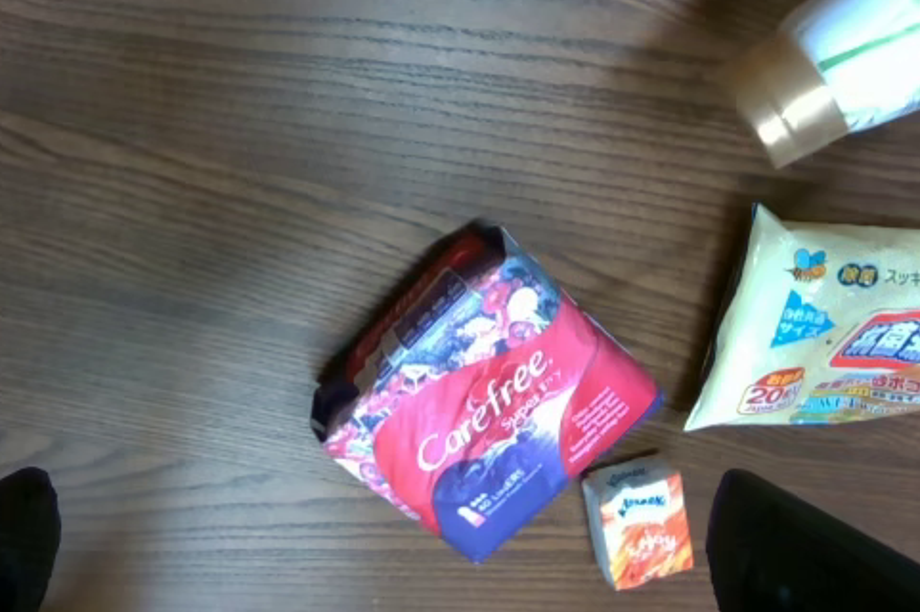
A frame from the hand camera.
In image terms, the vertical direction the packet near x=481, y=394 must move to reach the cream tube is up.
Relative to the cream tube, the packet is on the left in the image.
